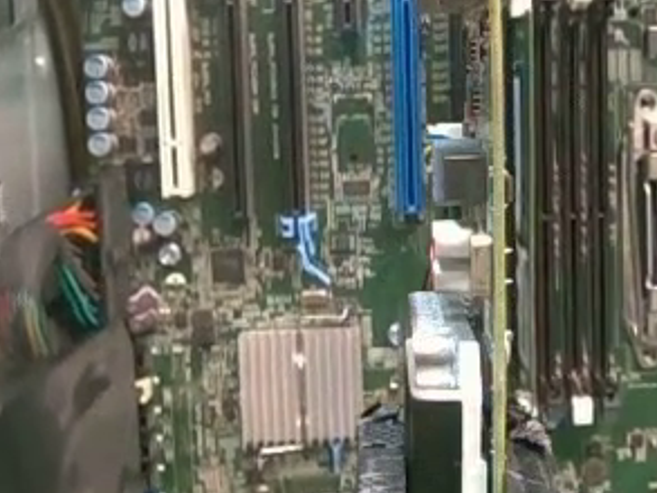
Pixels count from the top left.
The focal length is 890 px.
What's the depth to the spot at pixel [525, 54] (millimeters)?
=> Its depth is about 287 mm.
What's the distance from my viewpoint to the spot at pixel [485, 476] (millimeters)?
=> Maybe 126 mm.
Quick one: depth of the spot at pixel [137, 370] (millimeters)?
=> The depth is 334 mm.
